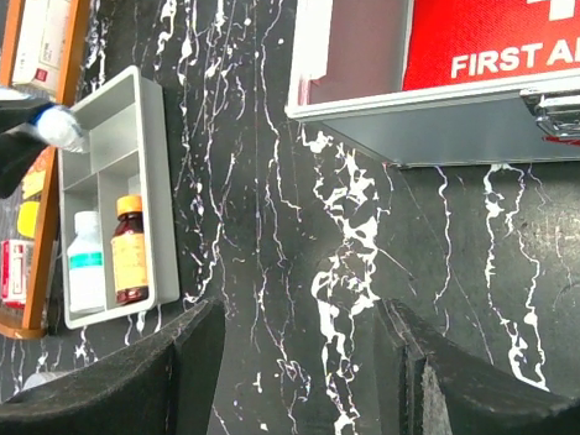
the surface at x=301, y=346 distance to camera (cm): 36.3
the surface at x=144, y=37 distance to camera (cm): 54.2
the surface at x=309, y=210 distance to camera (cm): 37.6
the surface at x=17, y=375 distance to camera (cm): 62.0
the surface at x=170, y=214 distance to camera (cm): 46.7
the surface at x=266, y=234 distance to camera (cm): 39.9
